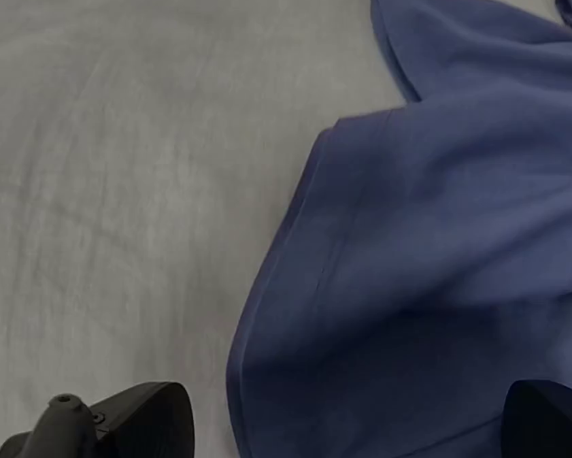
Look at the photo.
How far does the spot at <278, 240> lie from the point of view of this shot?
I'd estimate 13.7 centimeters.
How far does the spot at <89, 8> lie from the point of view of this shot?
I'd estimate 20.6 centimeters.
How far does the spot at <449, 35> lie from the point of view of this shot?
I'd estimate 16.9 centimeters.
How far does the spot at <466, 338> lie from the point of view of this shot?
I'd estimate 12.2 centimeters.
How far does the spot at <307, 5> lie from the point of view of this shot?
I'd estimate 19.4 centimeters.
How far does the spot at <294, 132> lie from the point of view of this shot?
I'd estimate 15.7 centimeters.
